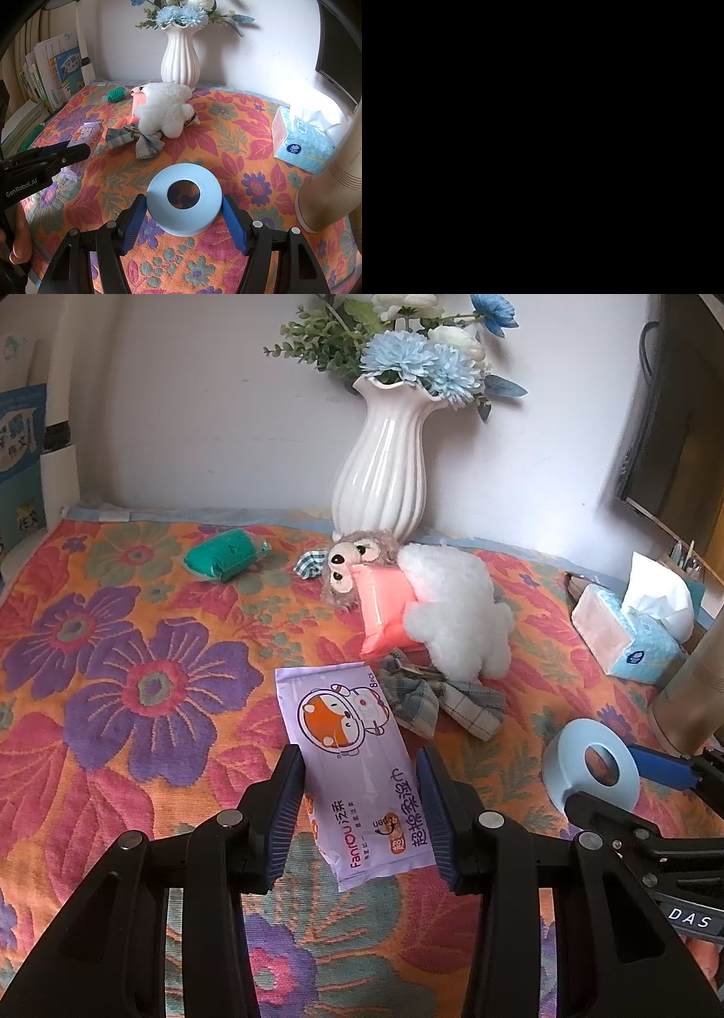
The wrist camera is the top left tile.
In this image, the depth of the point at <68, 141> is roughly 5.7 in.
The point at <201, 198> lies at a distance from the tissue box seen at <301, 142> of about 5.8 in.
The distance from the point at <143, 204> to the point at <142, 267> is 2.3 in.
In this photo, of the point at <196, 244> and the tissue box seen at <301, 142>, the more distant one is the tissue box seen at <301, 142>.
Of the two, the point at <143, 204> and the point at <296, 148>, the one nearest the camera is the point at <143, 204>.
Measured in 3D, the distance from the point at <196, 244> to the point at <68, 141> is 7.9 in.
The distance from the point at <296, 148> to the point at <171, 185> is 6.5 in.
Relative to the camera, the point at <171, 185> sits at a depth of 4.9 in.
